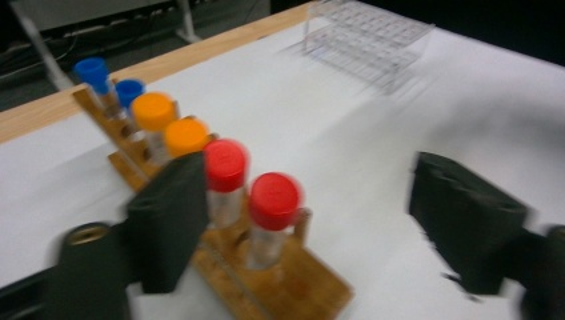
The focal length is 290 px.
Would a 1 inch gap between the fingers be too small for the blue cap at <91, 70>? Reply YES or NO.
NO
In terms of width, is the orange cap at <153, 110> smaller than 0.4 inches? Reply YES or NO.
NO
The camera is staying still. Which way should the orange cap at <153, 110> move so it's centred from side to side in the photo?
right
